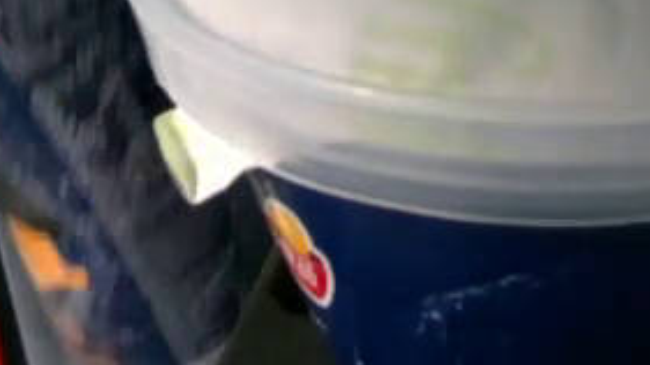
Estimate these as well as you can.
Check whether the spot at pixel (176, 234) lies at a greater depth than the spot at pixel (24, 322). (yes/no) no
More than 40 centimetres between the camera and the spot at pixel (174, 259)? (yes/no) no
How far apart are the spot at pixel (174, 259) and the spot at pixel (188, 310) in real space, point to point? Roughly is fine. 2 centimetres
